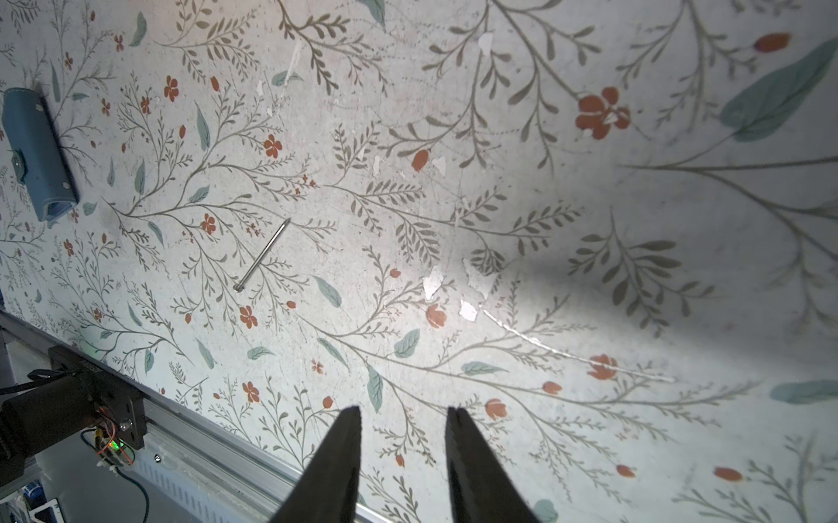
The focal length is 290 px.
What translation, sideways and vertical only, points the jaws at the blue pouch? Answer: Left: 34.4cm, then up: 0.4cm.
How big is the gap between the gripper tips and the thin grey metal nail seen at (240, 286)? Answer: 18.8cm.
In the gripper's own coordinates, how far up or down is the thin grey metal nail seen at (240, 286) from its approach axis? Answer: Down: 3.4cm.
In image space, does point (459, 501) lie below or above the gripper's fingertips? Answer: Below.
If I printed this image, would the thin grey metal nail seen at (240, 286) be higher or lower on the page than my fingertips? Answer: Higher.
